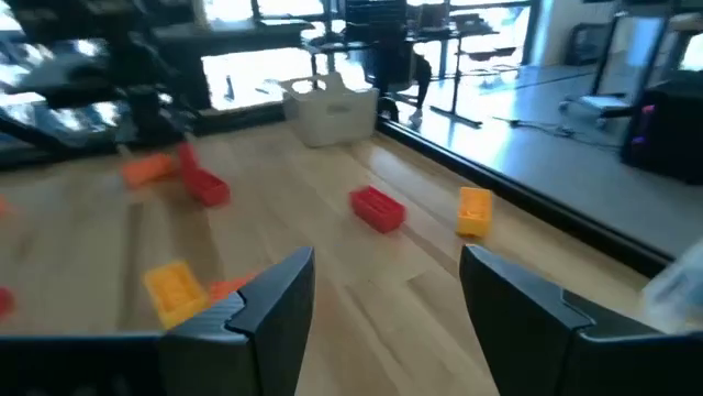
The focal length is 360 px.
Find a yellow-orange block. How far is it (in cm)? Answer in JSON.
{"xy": [475, 216], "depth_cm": 36.0}
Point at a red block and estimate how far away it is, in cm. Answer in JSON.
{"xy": [377, 208], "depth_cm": 38.4}
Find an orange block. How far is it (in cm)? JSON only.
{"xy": [155, 166], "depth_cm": 51.2}
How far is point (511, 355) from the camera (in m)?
0.077
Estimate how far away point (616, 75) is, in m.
3.944
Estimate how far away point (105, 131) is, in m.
0.613
